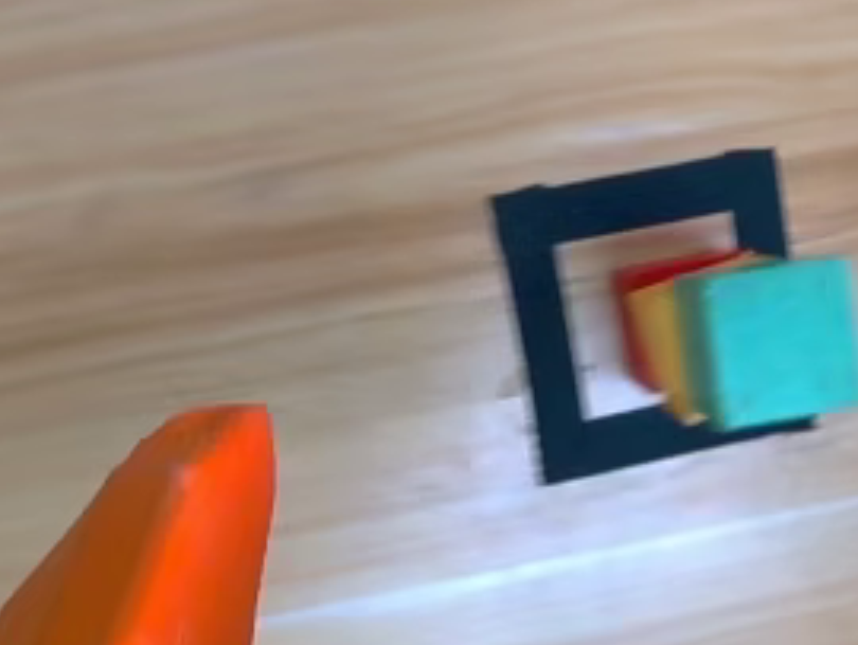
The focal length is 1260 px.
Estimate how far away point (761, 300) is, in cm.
32.1
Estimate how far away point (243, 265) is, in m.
0.422
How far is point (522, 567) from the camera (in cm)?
44.4
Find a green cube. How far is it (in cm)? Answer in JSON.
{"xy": [773, 332], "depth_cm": 32.2}
